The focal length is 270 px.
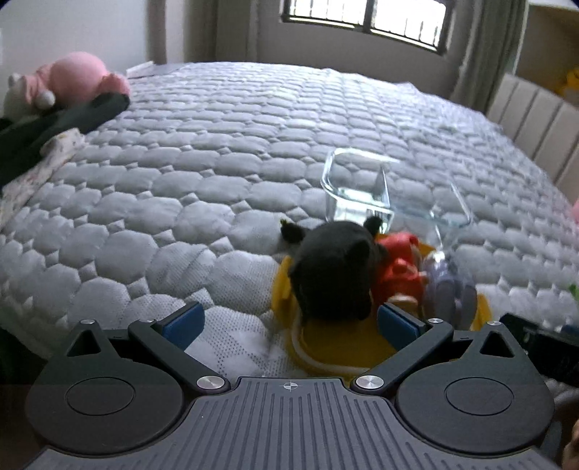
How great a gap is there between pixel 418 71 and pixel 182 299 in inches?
90.32

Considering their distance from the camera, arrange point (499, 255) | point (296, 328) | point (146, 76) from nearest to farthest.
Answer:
point (296, 328) → point (499, 255) → point (146, 76)

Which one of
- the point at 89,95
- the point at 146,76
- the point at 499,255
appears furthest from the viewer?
the point at 146,76

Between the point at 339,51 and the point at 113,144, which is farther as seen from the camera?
the point at 339,51

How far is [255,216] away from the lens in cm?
32.0

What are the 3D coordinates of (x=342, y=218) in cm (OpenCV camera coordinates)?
(6.1, -2.3, 31.6)

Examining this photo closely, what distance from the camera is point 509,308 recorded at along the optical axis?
0.24m

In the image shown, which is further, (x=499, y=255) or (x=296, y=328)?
(x=499, y=255)

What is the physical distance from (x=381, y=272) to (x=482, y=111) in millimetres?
2307

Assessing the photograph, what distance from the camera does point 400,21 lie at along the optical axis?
4.888 feet

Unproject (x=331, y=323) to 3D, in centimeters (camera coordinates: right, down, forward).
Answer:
(3.6, 7.3, 22.3)

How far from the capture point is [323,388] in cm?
6.0

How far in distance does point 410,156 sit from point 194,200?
0.42 meters

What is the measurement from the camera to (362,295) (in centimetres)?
20.2

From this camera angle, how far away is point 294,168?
408 millimetres

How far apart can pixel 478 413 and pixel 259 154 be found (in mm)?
445

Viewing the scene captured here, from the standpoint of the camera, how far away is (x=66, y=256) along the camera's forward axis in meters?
0.24

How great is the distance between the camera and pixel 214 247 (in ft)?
0.91

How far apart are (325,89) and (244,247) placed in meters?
0.78

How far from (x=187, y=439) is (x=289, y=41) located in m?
2.32

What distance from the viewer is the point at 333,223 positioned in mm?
219

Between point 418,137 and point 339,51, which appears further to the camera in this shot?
point 339,51

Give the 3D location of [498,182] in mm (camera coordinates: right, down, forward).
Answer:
(489, -130, 488)
